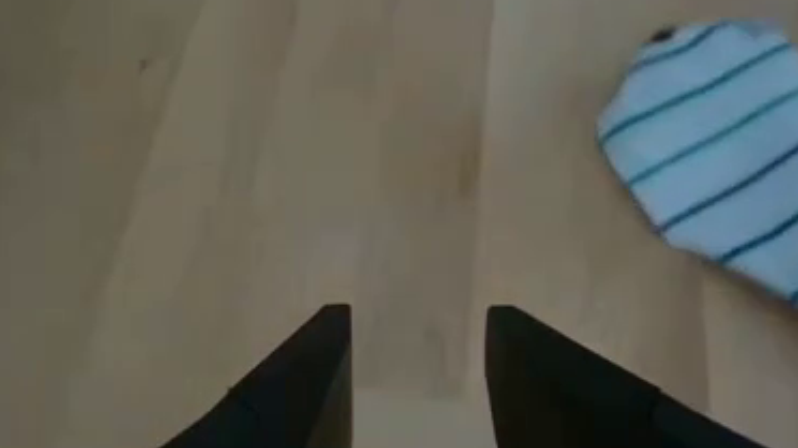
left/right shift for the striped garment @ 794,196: Right: 146 mm
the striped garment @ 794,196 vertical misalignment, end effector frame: Down: 21 mm
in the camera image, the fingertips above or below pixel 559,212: Below
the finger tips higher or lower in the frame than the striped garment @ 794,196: Lower
